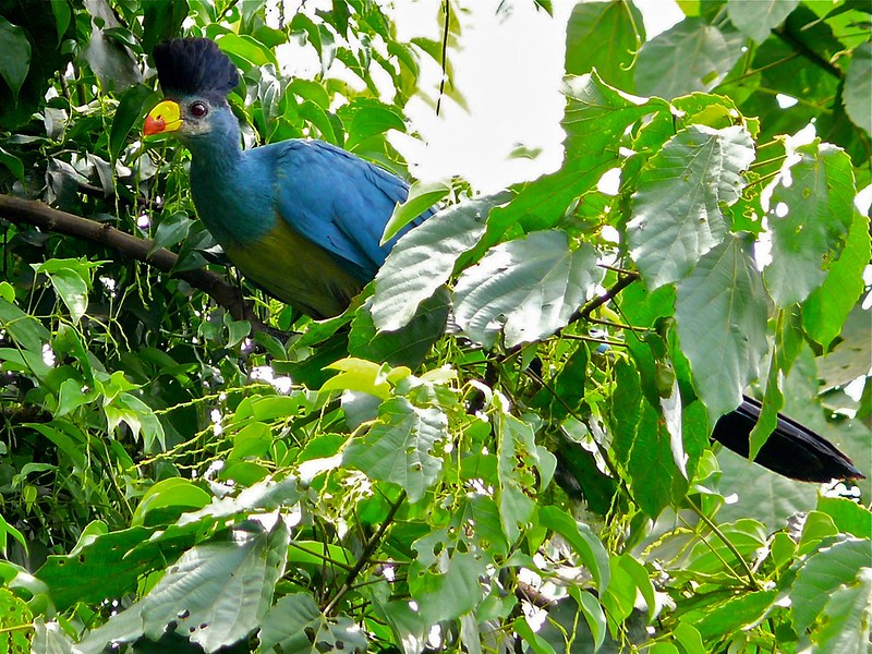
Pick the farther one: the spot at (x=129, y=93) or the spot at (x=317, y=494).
the spot at (x=129, y=93)

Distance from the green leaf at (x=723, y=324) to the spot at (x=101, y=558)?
0.57 m

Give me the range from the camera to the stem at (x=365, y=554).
1.45 m

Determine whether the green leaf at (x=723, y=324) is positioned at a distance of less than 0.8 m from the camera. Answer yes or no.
no

